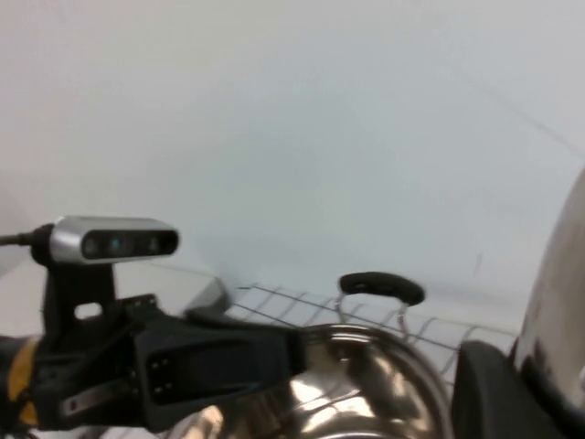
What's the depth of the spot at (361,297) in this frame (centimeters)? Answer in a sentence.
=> The spot at (361,297) is at a depth of 68.7 centimeters.
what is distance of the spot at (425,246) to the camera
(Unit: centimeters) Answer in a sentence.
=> The spot at (425,246) has a depth from the camera of 56.7 centimeters.
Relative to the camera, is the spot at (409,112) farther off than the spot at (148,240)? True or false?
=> true
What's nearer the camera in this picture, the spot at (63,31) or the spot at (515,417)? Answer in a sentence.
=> Comparing the spot at (63,31) and the spot at (515,417), the smaller distance from the camera belongs to the spot at (515,417).
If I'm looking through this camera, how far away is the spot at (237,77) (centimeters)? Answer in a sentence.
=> The distance between the lens and the spot at (237,77) is 56.0 centimeters.
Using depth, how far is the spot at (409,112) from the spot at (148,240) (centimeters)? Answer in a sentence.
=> The distance of the spot at (409,112) from the spot at (148,240) is about 27.1 centimeters.
